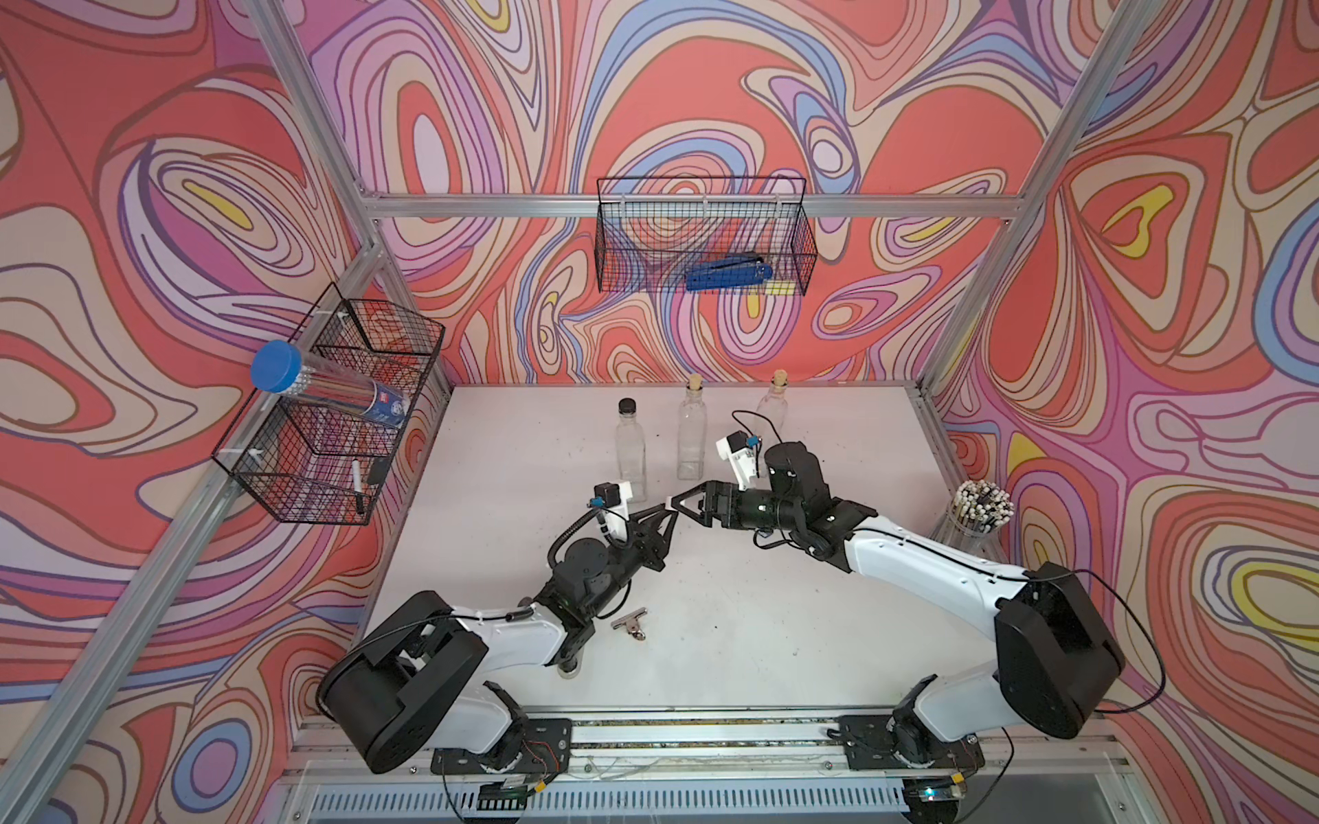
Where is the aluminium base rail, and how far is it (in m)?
(770, 741), 0.764 m
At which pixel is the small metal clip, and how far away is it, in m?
(630, 621), 0.870 m
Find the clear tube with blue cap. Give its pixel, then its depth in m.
(279, 366), 0.633 m
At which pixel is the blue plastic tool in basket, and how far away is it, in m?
(745, 272), 0.916 m
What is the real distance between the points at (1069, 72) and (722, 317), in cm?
67.9
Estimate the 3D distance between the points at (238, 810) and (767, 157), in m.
1.241
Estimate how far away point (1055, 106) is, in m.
0.809
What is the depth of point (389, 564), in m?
0.936
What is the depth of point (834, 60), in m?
0.778
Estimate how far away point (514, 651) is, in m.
0.556
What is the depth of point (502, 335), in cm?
116.0
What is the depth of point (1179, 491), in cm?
65.0
